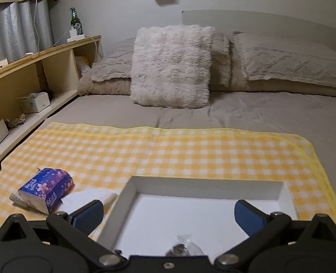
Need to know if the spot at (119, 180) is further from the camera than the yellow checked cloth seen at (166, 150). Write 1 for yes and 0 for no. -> 0
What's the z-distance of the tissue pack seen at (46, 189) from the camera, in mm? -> about 373 mm
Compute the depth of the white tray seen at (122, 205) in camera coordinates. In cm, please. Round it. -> about 37 cm
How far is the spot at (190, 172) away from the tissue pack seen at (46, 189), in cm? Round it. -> about 33 cm
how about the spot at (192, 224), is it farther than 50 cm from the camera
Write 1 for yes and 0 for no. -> 0
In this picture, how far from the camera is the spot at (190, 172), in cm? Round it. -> about 47 cm
